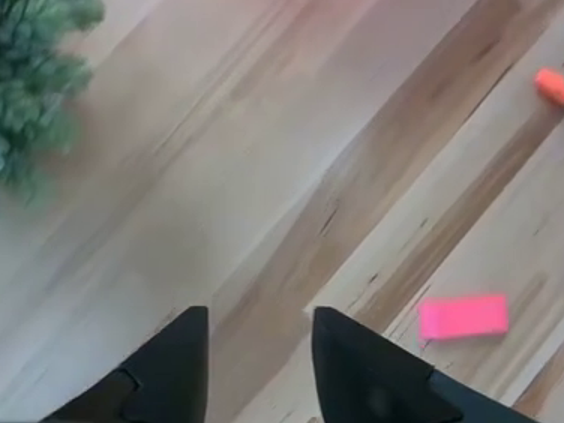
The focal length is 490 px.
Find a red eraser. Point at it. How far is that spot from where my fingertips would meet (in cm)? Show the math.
Where the fingertips would meet: at (268, 332), depth ~ 11.0 cm
Red eraser: at (458, 317), depth ~ 28.4 cm
Forward = object depth - fingertip depth = 28.4 - 11.0 = 17.4 cm
Right of the fingertips ~ 12.7 cm
Down from the fingertips ~ 2.2 cm
Distance = sqrt(forward**2 + right**2 + down**2) = sqrt(17.4**2 + 12.7**2 + 2.2**2) = 21.7 cm
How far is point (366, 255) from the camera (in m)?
0.283
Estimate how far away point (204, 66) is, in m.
0.279
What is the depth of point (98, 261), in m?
0.271
